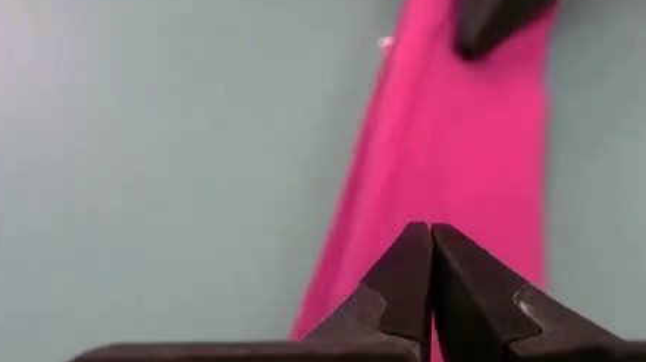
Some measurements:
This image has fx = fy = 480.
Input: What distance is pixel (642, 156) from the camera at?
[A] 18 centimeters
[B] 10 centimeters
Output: A
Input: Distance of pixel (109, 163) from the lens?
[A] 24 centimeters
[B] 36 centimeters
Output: A
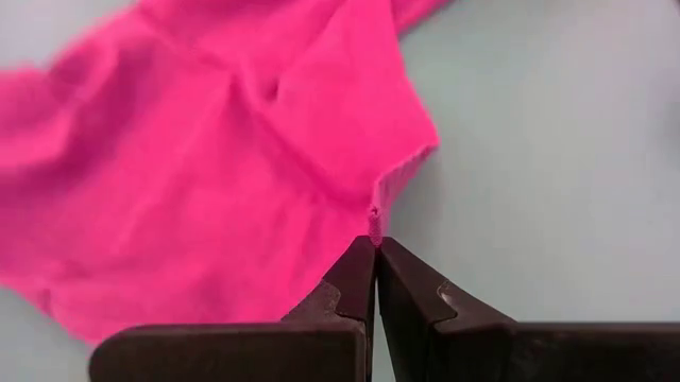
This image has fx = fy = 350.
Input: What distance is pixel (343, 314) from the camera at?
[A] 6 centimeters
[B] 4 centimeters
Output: A
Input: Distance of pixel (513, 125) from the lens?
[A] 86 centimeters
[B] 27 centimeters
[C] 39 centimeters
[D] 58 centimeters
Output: B
